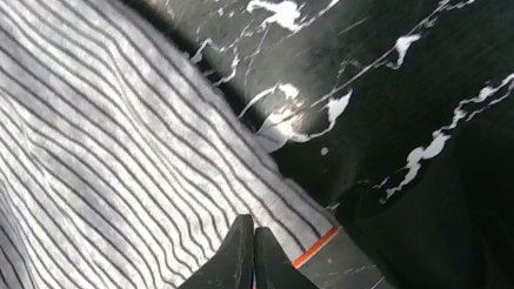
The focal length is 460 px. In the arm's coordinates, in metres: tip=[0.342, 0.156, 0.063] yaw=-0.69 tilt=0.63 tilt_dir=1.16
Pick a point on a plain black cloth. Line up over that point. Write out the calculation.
Plain black cloth: pixel (501, 241)
Spot straight below the gripper: (266, 211)
Offset right in the picture ≈ 0.078 m
Offset up in the picture ≈ 0.000 m
Picture right, in the arm's axes = (cos(yaw), sin(yaw)) = (cos(-0.69), sin(-0.69)) = (0.771, -0.637)
Picture up, in the arm's axes = (-sin(yaw), cos(yaw)) = (0.637, 0.771)
Move = offset right · picture right + offset up · picture up = 0.078 · (0.771, -0.637) + 0.000 · (0.637, 0.771) = (0.060, -0.050) m
New position = tip + move = (0.342, 0.156) + (0.060, -0.050) = (0.402, 0.106) m
Length of the move = √(0.060² + (-0.050)²) = 0.078 m
Lined up before moving (within 0.02 m)? 0.078 ≥ 0.02, so no
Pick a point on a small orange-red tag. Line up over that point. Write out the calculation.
Small orange-red tag: pixel (315, 246)
Spot straight below the gripper: (266, 211)
Offset right in the picture ≈ 0.019 m
Offset up in the picture ≈ -0.010 m
Picture right, in the arm's axes = (cos(yaw), sin(yaw)) = (cos(-0.69), sin(-0.69)) = (0.771, -0.637)
Picture up, in the arm's axes = (-sin(yaw), cos(yaw)) = (0.637, 0.771)
Move = offset right · picture right + offset up · picture up = 0.019 · (0.771, -0.637) + (-0.010) · (0.637, 0.771) = (0.008, -0.020) m
New position = tip + move = (0.342, 0.156) + (0.008, -0.020) = (0.350, 0.136) m
Length of the move = √(0.008² + (-0.020)²) = 0.022 m
Lined up before moving (within 0.02 m)? 0.022 ≥ 0.02, so no
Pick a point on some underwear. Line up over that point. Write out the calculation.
Underwear: pixel (54, 112)
Spot straight below the gripper: (266, 211)
Offset right in the picture ≈ -0.090 m
Offset up in the picture ≈ 0.034 m
Picture right, in the arm's axes = (cos(yaw), sin(yaw)) = (cos(-0.69), sin(-0.69)) = (0.771, -0.637)
Picture up, in the arm's axes = (-sin(yaw), cos(yaw)) = (0.637, 0.771)
Move = offset right · picture right + offset up · picture up = -0.090 · (0.771, -0.637) + 0.034 · (0.637, 0.771) = (-0.048, 0.084) m
New position = tip + move = (0.342, 0.156) + (-0.048, 0.084) = (0.294, 0.240) m
Length of the move = √((-0.048)² + 0.084²) = 0.097 m
Lined up before moving (within 0.02 m)? 0.097 ≥ 0.02, so no
